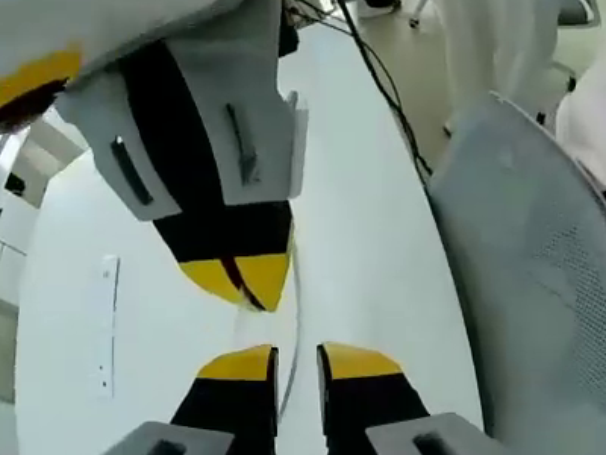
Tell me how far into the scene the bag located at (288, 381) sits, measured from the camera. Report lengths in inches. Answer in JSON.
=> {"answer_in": 14}
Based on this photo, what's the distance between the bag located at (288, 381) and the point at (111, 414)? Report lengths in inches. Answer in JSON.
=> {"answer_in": 15}
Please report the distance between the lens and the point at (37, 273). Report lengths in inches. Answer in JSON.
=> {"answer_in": 29}
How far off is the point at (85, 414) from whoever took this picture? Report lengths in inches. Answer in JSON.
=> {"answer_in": 18}
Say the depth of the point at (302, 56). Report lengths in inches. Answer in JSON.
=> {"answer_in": 23}
